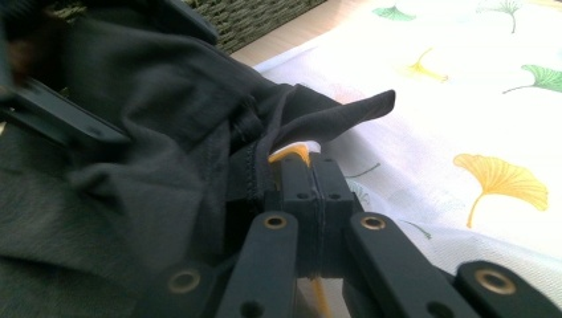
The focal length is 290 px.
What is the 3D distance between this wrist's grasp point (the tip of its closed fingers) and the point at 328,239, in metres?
0.037

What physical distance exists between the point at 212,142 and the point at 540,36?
321 millimetres

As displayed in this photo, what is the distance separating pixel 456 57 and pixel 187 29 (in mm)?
242

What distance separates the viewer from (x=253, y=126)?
6.33 inches

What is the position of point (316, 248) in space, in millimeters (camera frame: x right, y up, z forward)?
(10, -25, 81)

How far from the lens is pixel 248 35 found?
32.9cm

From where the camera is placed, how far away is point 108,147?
0.400 ft

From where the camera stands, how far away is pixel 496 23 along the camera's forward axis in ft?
0.957

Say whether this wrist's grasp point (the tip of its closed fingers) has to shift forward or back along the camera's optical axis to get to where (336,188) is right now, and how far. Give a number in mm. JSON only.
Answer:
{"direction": "back", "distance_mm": 26}

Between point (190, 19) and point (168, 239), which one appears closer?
point (168, 239)

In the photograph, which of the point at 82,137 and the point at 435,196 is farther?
the point at 435,196

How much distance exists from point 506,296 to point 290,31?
34.1cm

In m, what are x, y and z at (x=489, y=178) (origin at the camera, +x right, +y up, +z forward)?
(0.140, -0.013, 0.192)

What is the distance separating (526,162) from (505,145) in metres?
0.017

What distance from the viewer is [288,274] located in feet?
0.180

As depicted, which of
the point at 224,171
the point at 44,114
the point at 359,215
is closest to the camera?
the point at 359,215

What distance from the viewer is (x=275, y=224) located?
0.242ft

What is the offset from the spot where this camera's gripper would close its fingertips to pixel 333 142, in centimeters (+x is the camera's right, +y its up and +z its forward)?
(3.3, 1.9, 11.7)

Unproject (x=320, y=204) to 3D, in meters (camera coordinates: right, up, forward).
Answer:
(0.011, -0.013, 0.081)

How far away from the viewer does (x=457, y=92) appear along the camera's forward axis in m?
0.243

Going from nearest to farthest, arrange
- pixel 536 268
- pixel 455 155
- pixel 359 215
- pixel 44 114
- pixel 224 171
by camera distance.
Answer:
pixel 359 215 < pixel 44 114 < pixel 224 171 < pixel 536 268 < pixel 455 155

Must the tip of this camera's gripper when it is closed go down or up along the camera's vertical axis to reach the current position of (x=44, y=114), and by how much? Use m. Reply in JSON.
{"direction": "up", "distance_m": 0.022}

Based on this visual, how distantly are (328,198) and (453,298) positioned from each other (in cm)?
3.9

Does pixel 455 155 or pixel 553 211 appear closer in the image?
pixel 553 211

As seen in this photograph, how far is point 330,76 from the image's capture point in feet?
0.921

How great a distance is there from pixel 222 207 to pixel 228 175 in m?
0.018

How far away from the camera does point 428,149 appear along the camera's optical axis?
21.3 centimetres
